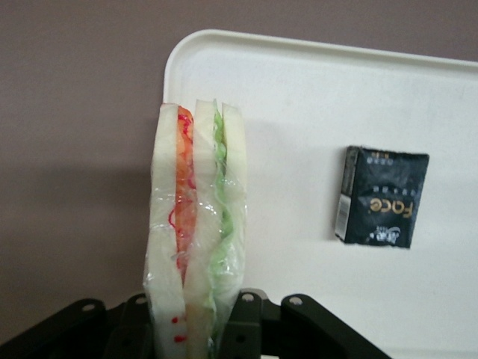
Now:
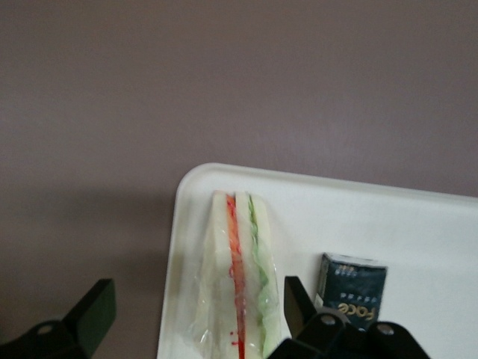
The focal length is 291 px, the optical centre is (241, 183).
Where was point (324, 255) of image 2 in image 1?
[349, 148]
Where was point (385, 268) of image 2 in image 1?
[426, 156]
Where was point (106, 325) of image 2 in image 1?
on the gripper
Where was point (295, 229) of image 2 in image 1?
[314, 118]
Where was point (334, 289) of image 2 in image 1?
[365, 181]
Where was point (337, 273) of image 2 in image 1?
[369, 162]
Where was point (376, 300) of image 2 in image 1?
[416, 193]
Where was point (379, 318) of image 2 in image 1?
[412, 223]
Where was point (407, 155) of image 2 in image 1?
[456, 17]
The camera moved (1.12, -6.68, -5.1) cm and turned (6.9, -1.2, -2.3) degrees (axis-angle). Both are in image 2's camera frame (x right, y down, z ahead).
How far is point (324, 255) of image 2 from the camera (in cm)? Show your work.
Same point in image 1: (349, 148)
Lens distortion: small
Without the rotation = (349, 148) rotated by (-6.9, 1.2, 2.3) degrees = (356, 188)
Shift in y = 188 - 255 = -67 px
Pixels from centre = 188 - 183 = 5 px
Depth = (focal length * move down - pixels from centre * move ahead) / shift = (291 * (-6.68) - 5 * (-5.1)) / (-67) = (-1943.88 - (-25.5)) / (-67) = -1918.38 / (-67) = 28.6 cm
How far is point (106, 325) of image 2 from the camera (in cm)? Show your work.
Same point in image 1: it moves with the camera, so can't triangulate
Depth by eye ~ 13.1 cm
